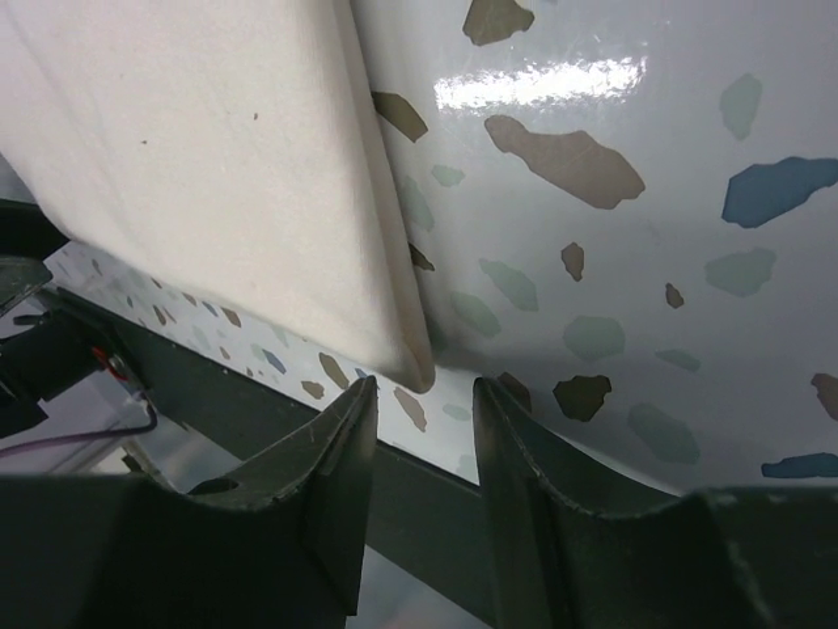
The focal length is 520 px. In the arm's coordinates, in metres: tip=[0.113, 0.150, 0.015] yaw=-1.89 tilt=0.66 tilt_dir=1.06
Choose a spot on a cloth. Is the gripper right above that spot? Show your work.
Cloth: at (197, 138)
Spot straight below the gripper: (424, 384)
Offset right in the image ≈ -0.076 m
Offset up in the image ≈ 0.055 m
Image right, in the arm's axes = (cos(yaw), sin(yaw)) = (cos(-1.89), sin(-1.89)) = (-0.314, -0.949)
Image up, in the arm's axes = (-sin(yaw), cos(yaw)) = (0.949, -0.314)
Move = offset right × image right + offset up × image up = -0.076 × (-0.314, -0.949) + 0.055 × (0.949, -0.314) = (0.076, 0.055) m
New position = tip + move = (0.113, 0.150) + (0.076, 0.055) = (0.189, 0.205) m
Length of the move = √(0.076² + 0.055²) = 0.094 m
Lined up (within 0.02 m)? 0.094 ≥ 0.02, so no
